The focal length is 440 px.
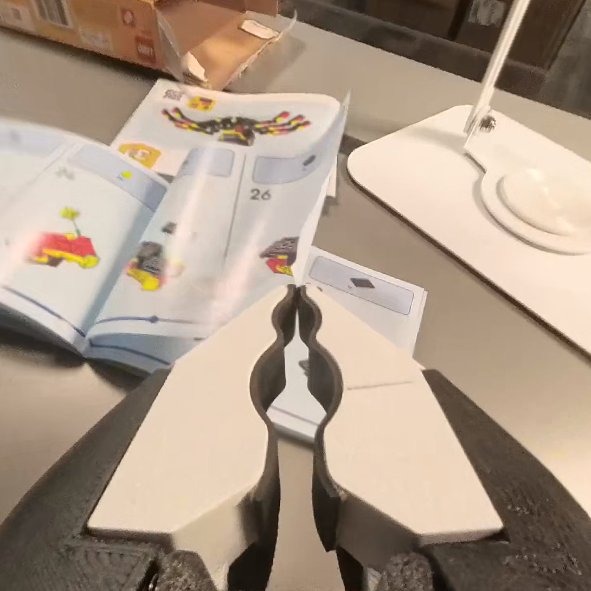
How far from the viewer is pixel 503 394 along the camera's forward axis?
0.195 m

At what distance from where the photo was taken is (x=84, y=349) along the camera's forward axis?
182 mm

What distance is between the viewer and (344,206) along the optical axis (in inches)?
10.63

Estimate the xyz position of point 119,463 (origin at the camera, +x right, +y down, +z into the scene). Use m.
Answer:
(-0.030, 0.029, 0.073)

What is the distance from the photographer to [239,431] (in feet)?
0.260

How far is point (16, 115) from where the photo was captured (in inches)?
11.57

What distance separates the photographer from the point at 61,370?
18.1 centimetres

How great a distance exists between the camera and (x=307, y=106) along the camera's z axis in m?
0.315

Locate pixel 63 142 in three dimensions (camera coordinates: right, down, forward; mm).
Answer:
(-131, -83, 254)

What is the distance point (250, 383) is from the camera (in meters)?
0.092

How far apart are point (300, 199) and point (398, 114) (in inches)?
8.26

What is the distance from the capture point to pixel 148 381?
92 millimetres

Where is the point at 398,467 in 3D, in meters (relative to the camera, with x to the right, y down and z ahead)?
(0.017, 0.030, 0.072)

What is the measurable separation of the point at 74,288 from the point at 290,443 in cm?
11.6
